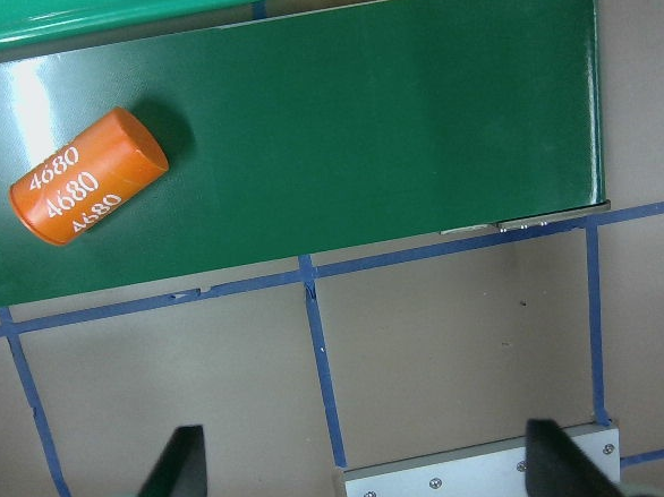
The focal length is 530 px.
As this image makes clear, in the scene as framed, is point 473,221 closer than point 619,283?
Yes

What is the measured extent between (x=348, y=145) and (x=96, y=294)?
23.6 centimetres

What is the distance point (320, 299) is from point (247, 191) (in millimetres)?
129

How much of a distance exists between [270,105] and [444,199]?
128mm

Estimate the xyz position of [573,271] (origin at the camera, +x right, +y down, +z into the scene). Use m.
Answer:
(0.201, 0.019, 0.441)

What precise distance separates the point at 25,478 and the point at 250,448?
19.8 centimetres

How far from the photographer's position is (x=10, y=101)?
318mm

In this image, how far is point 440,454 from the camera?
1.561 ft

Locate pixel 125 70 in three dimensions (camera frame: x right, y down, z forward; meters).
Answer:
(-0.126, -0.108, 0.318)

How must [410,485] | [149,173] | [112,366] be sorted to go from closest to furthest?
[149,173]
[112,366]
[410,485]

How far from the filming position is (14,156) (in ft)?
1.072

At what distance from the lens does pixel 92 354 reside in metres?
0.429

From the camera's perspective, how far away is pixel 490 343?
1.482 ft

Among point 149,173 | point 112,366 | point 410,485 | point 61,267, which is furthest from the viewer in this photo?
point 410,485

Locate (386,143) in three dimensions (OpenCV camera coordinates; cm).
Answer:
(3.5, -6.7, 33.7)

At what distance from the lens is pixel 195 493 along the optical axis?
0.135 m

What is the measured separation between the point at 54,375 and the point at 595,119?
450mm

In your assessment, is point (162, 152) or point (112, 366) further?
point (112, 366)

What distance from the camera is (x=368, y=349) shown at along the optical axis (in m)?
0.445

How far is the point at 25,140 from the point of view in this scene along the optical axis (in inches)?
12.79

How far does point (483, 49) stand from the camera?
1.074ft

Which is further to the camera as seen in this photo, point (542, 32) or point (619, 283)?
point (619, 283)

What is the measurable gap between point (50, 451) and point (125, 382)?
95 mm
